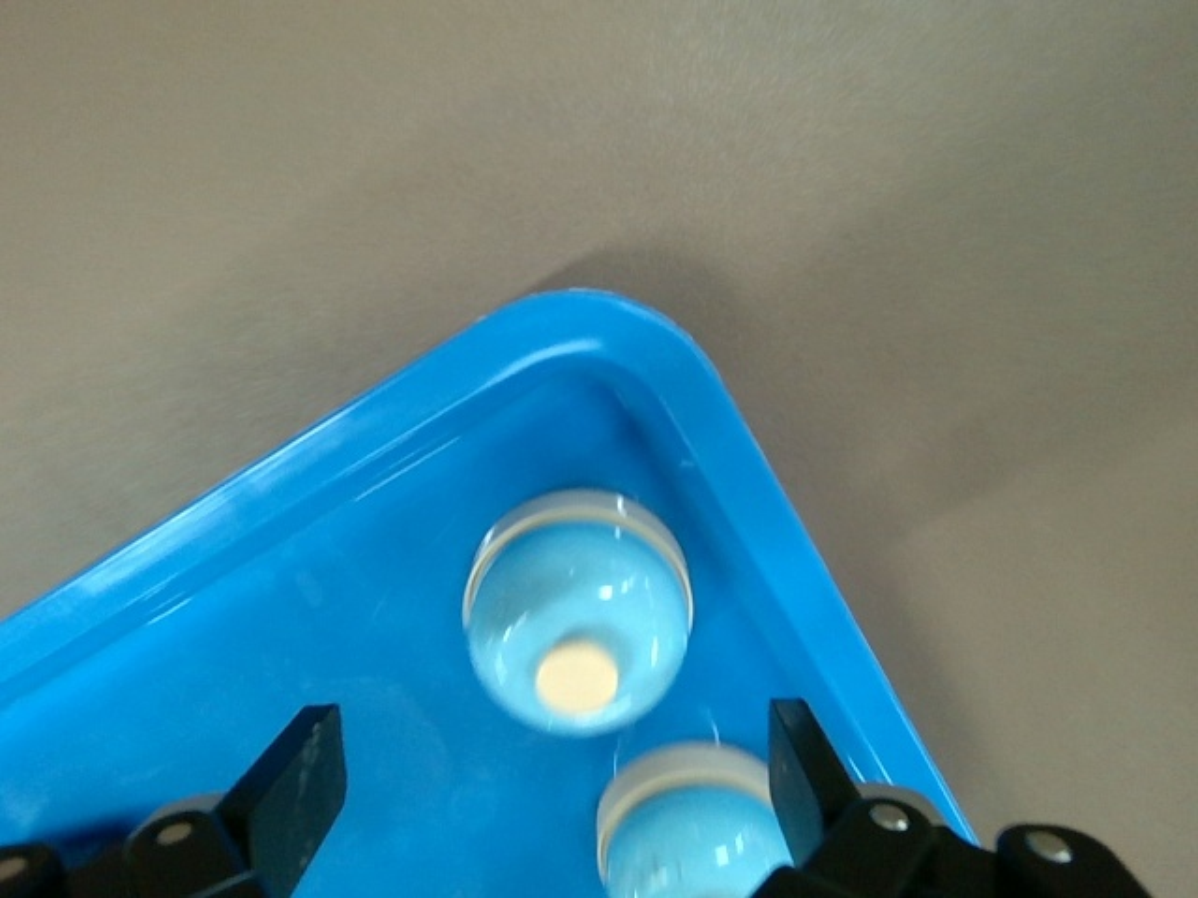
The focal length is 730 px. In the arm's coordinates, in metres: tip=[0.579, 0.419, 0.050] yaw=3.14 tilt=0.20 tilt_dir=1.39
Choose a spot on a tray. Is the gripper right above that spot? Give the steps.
Tray: pixel (306, 584)
Where the gripper would land: (560, 678)
Gap right in the picture ≈ -0.079 m
Gap up in the picture ≈ 0.005 m
Picture right, in the arm's axes = (cos(yaw), sin(yaw)) = (cos(3.14), sin(3.14)) = (-1.000, 0.002)
Picture up, in the arm's axes = (-sin(yaw), cos(yaw)) = (-0.002, -1.000)
Move = gap right · picture right + gap up · picture up = -0.079 · (-1.000, 0.002) + 0.005 · (-0.002, -1.000) = (0.079, -0.005) m
New position = tip + move = (0.579, 0.419) + (0.079, -0.005) = (0.658, 0.414) m
Distance to move = √(0.079² + (-0.005)²) = 0.079 m
Lined up (within 0.02 m)? 0.079 ≥ 0.02, so no
